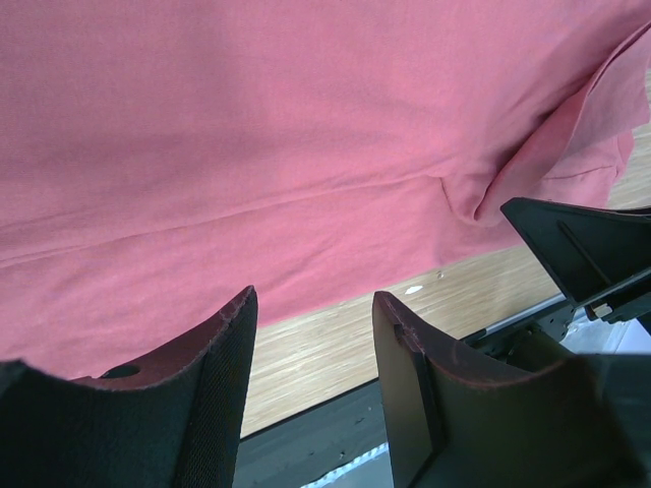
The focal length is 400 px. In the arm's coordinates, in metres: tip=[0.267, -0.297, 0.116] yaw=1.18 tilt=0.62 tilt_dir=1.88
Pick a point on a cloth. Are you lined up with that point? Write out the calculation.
Cloth: at (317, 153)
Going straight down, the gripper lands at: (234, 204)
Offset right in the image ≈ 0.053 m
Offset up in the image ≈ 0.023 m
Image right, in the arm's axes = (cos(yaw), sin(yaw)) = (cos(1.18), sin(1.18)) = (0.381, 0.925)
Image up, in the arm's axes = (-sin(yaw), cos(yaw)) = (-0.925, 0.381)
Move = offset right · image right + offset up · image up = 0.053 · (0.381, 0.925) + 0.023 · (-0.925, 0.381) = (-0.001, 0.058) m
Target = tip + move = (0.267, -0.297) + (-0.001, 0.058) = (0.266, -0.239) m
Distance to move = √((-0.001)² + 0.058²) = 0.058 m
Lined up (within 0.02 m)? 0.058 ≥ 0.02, so no
